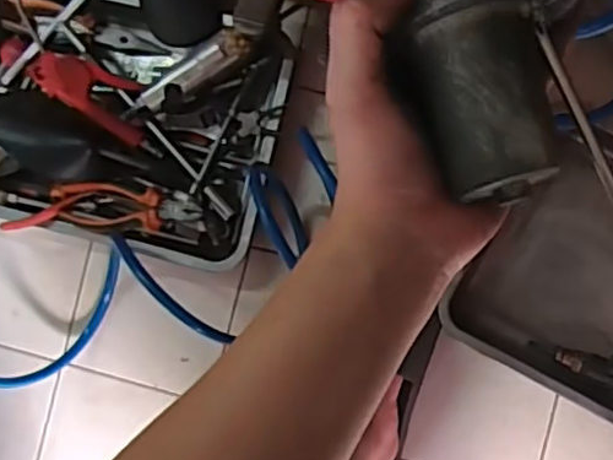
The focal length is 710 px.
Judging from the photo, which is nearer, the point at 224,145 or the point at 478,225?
the point at 478,225

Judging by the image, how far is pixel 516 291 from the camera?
2.644ft

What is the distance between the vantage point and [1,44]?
97.1 centimetres

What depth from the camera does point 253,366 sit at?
0.957 ft

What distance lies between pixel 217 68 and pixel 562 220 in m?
0.438

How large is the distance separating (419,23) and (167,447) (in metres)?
0.194

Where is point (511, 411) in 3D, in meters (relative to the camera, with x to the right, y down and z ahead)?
(0.240, 0.212, 0.785)

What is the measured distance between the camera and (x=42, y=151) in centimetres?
86.9

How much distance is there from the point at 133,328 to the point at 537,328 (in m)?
0.509

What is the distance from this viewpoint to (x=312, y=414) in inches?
11.21

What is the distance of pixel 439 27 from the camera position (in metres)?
0.282

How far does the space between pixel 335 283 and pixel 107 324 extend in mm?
697

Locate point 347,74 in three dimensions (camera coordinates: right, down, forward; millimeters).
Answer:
(17, -58, 276)

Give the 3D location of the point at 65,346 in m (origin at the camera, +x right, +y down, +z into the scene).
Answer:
(-0.294, 0.150, 0.938)

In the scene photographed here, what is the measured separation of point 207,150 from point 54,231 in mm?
205

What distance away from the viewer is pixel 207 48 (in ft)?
2.823

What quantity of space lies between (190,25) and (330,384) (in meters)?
0.691

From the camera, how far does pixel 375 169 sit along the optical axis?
0.941 ft

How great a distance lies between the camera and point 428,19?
281mm
